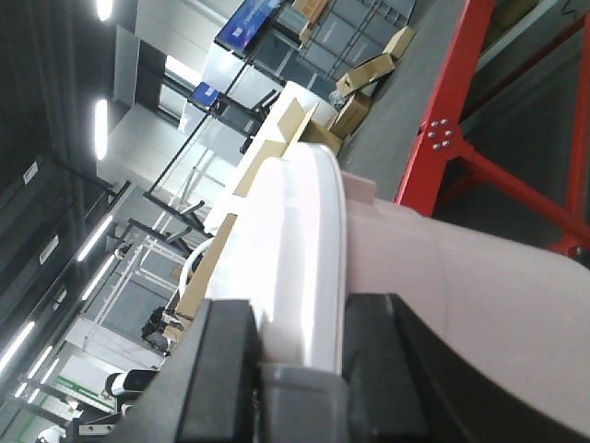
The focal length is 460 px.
The distance of the surface at (340, 181) from the surface at (535, 422) is about 88mm.
In the real scene, the surface at (394, 282) and the surface at (314, 276) are separated by 36mm, point to point.
From where the picture was taken, the surface at (314, 276) is about 114mm away.
Comparing how far the surface at (279, 365) and the surface at (394, 282) are from the camera, the nearer is the surface at (279, 365).
The camera sees the surface at (535, 422) at a depth of 67mm.
Checking the surface at (284, 225) against the surface at (358, 205), the farther from the camera turns out to be the surface at (358, 205).
